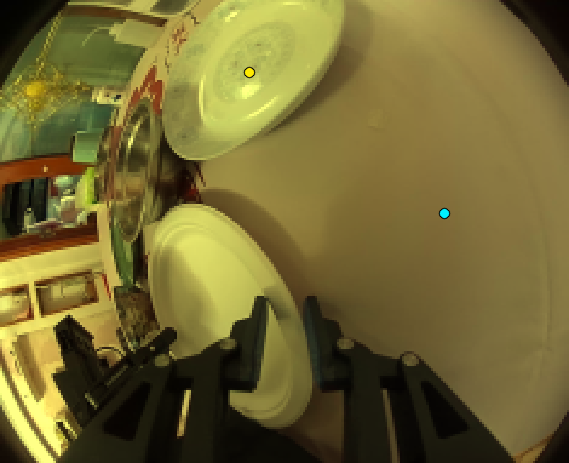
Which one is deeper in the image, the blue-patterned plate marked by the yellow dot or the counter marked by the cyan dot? the blue-patterned plate
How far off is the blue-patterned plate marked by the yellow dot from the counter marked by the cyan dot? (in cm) 16 centimetres
